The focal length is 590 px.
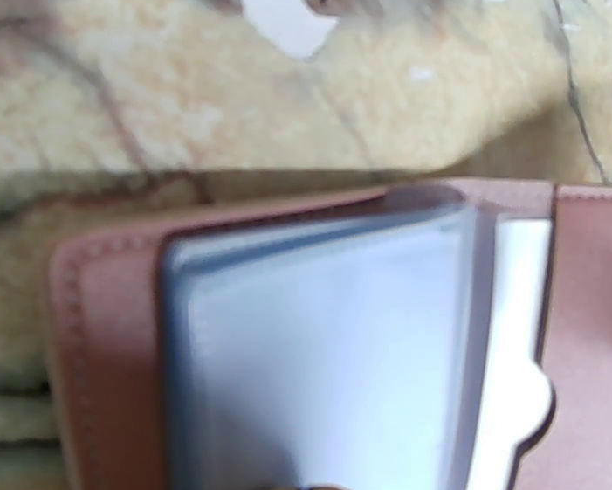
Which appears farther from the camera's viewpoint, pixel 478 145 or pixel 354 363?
pixel 478 145

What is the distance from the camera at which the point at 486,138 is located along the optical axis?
0.120 m

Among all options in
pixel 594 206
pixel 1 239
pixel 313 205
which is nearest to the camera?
pixel 1 239

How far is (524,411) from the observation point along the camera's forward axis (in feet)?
0.395

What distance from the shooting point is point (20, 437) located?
0.073m

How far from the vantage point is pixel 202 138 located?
3.21 inches

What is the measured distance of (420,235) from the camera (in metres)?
0.098

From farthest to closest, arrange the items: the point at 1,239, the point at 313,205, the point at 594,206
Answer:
the point at 594,206 → the point at 313,205 → the point at 1,239

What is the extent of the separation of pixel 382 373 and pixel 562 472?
6.7 cm

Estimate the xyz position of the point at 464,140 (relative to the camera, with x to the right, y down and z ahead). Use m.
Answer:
(0.033, -0.021, 0.116)

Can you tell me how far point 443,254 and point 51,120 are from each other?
0.068 meters

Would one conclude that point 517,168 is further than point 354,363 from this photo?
Yes

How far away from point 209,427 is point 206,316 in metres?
0.017

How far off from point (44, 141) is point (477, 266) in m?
0.080

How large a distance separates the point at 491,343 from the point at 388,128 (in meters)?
0.049

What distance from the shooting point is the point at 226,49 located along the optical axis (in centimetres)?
8.1

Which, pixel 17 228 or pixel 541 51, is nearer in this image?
pixel 17 228

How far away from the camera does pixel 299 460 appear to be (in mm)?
92

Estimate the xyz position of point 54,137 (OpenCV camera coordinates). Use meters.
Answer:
(-0.032, -0.014, 0.069)

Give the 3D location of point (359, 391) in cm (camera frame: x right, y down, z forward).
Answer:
(0.9, 2.5, 9.6)

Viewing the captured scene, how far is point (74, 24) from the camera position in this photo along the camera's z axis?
67mm

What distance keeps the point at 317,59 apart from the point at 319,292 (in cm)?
3.7

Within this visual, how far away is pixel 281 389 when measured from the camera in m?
0.086
